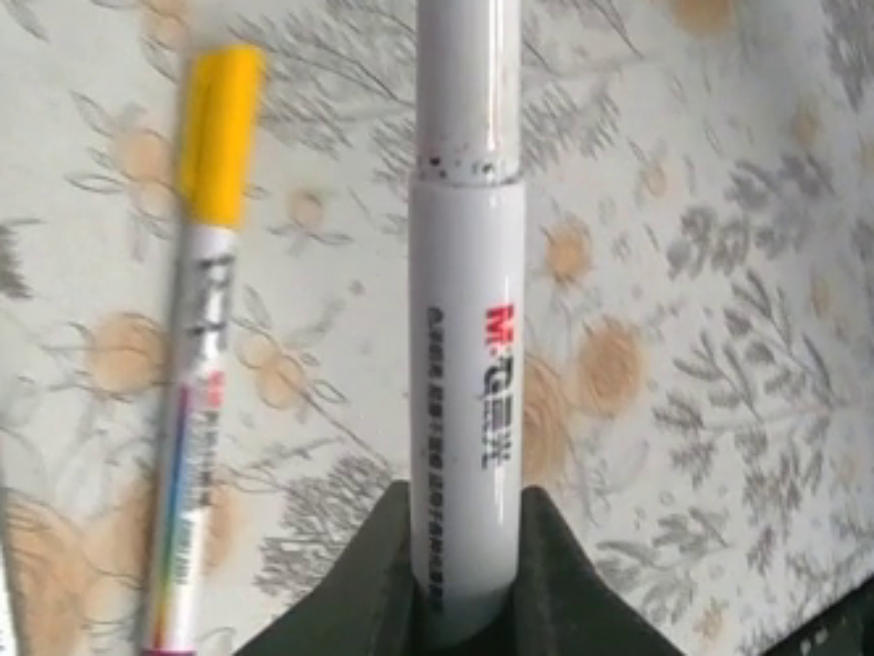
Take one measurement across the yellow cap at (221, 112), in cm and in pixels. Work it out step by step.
Real span ≈ 3.9 cm
Endpoints: (205, 221), (231, 47)
Span in pixels = √((231 - 205)² + (221 - 47)²) = 176 px
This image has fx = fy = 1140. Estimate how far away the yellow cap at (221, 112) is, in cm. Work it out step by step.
Distance from the camera = focal length × real span / span in pixels = 1140 × 3.9 / 176 = 25.3 cm
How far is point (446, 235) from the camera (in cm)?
9.2
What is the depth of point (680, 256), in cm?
37.0
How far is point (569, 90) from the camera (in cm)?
33.6
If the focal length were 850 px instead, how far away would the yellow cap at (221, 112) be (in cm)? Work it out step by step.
Distance from the camera = focal length × real span / span in pixels = 850 × 3.9 / 176 = 18.8 cm
